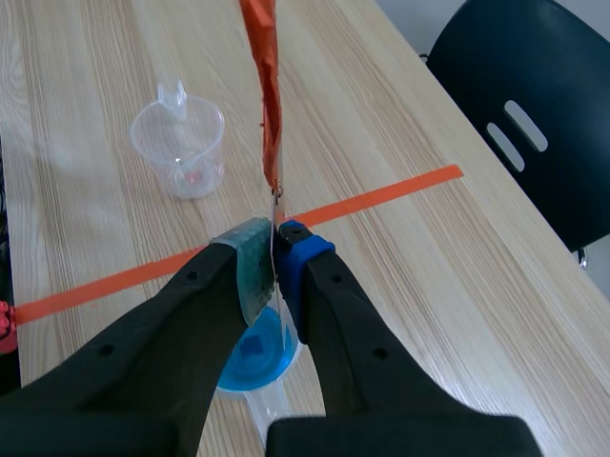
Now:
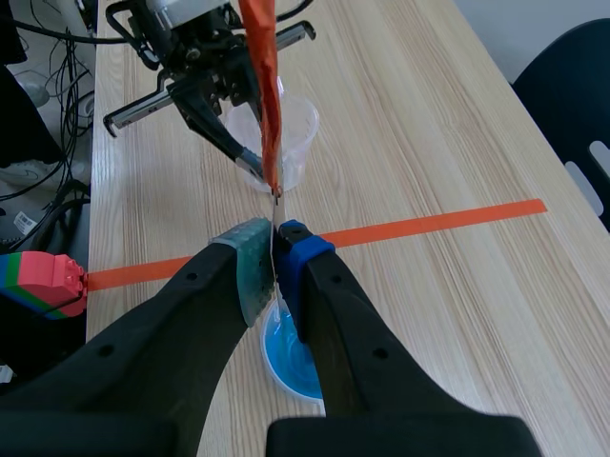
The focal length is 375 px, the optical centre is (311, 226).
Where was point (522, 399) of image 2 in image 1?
[452, 355]
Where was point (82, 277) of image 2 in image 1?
[8, 312]
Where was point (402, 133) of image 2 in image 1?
[319, 119]
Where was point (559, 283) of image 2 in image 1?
[478, 242]
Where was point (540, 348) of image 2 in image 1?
[466, 306]
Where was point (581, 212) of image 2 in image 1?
[495, 172]
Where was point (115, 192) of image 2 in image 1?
[34, 221]
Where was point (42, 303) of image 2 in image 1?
out of view
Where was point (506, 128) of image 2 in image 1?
[419, 100]
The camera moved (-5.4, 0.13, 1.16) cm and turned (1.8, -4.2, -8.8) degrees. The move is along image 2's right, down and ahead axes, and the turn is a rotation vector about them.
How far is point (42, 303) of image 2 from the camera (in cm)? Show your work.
Same point in image 1: out of view, so can't triangulate
Depth by eye ≈ 36.1 cm
